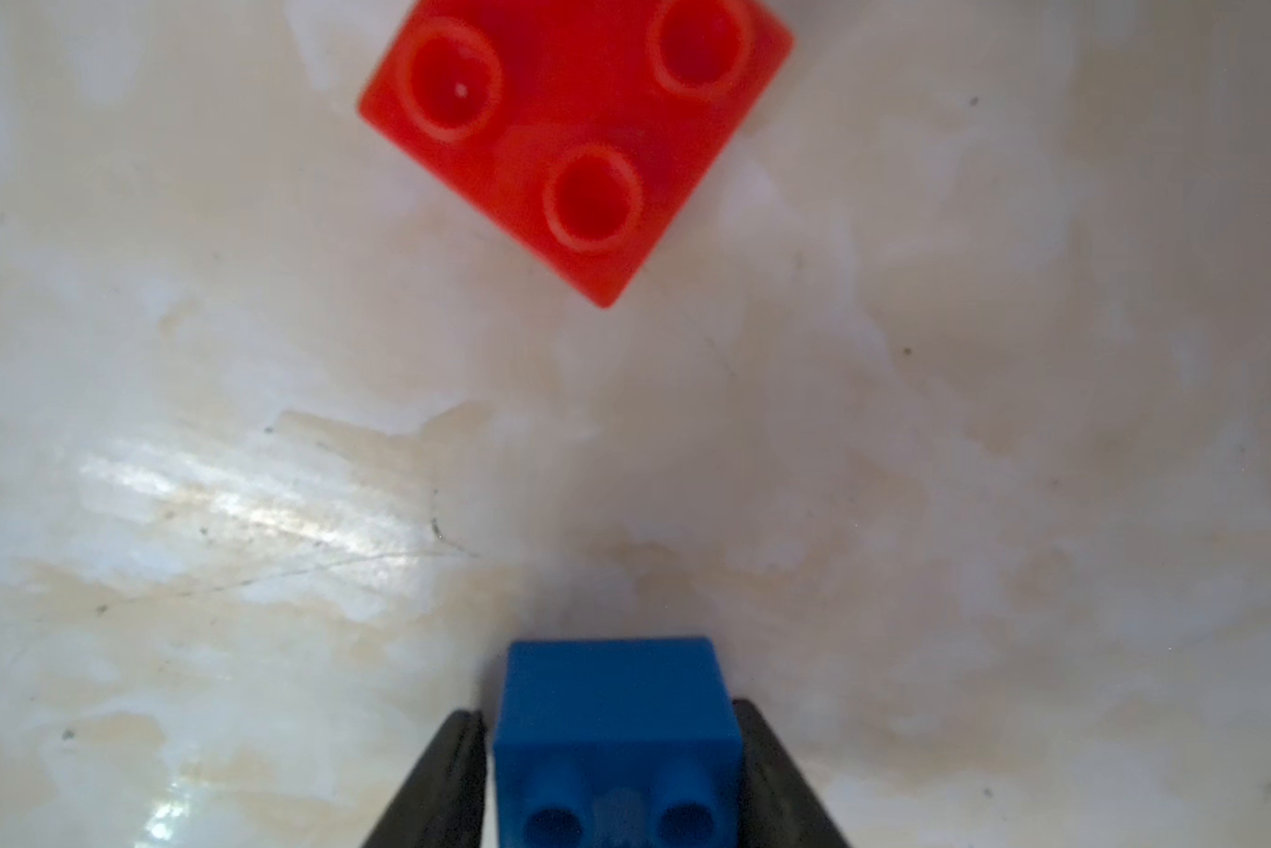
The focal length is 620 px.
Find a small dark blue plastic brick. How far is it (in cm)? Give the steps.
Pixel: (614, 731)
Edges: (497, 803), (737, 798)
Apparent size = √((737 − 497)² + (803 − 798)²) = 240 px
Real size ≈ 3.1 cm
Distance from the camera = focal length × real size ÷ apparent size = 620 × 3.1 ÷ 240 = 8.0 cm
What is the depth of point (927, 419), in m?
0.091
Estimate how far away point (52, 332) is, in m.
0.084
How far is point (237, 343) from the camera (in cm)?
8.5
